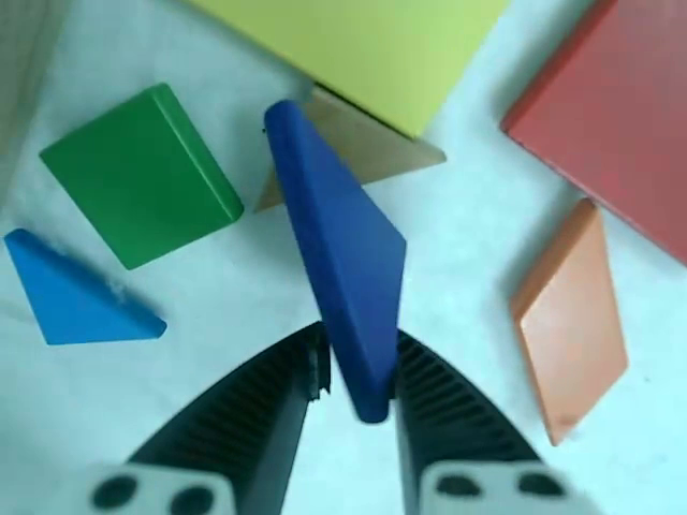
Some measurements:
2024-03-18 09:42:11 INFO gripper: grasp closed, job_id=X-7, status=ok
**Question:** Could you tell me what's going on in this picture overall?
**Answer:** A two-fingered gripper with black fingers is holding a dark blue piece above a pale surface. Several other flat, colourful pieces lie around it, in colours such as green, light blue, yellow, red and salmon orange.

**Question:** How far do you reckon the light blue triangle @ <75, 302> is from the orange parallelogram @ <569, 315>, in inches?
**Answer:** Approx. 5.2 inches.

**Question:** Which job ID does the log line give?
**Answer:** The job ID in the log line is X-7.

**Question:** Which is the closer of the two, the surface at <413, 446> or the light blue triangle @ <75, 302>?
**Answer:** The surface at <413, 446>.

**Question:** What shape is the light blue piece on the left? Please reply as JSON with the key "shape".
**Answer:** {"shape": "triangle"}

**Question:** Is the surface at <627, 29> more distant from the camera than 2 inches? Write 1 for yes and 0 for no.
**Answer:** 1

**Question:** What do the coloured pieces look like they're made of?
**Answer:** Painted wood or plastic

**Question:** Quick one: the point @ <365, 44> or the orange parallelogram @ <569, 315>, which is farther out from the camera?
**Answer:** The orange parallelogram.

